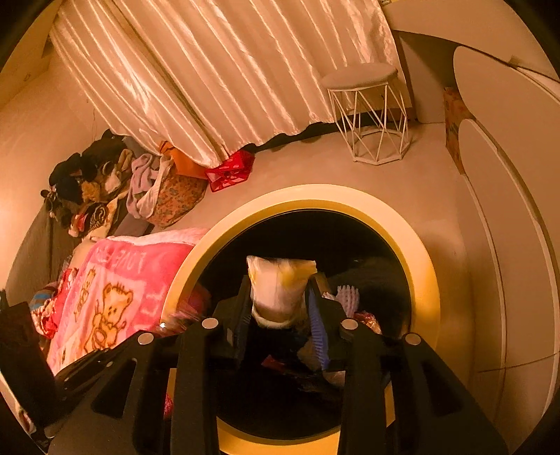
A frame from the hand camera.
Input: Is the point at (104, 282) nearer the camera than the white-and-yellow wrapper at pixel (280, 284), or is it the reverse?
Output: The white-and-yellow wrapper at pixel (280, 284)
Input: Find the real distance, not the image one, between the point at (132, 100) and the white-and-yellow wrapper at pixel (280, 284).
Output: ~182.1 cm
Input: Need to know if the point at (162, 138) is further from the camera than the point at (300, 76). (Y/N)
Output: Y
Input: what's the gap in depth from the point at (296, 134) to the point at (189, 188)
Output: ~21.6 cm
